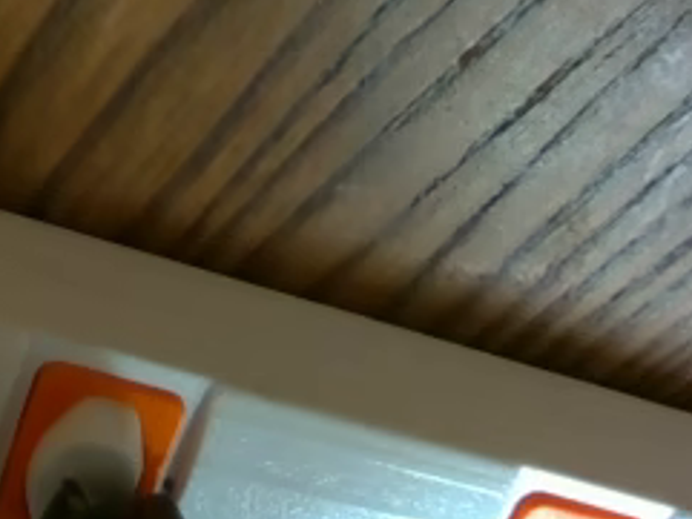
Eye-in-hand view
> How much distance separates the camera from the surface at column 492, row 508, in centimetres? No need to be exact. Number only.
11
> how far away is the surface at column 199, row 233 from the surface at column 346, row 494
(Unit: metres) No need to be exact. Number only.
0.03
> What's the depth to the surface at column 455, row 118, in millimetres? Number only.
100
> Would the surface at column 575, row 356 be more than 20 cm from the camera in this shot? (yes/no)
no
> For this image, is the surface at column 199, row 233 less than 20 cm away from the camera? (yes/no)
yes
